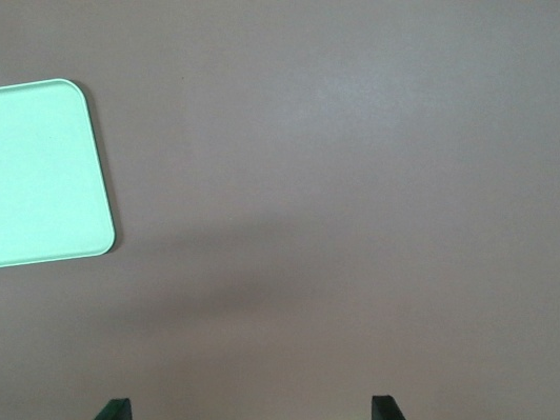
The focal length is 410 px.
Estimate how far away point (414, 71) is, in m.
0.574
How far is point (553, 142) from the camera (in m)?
0.589
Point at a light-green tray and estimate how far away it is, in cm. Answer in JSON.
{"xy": [22, 192], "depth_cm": 63.0}
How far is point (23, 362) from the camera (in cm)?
70.7
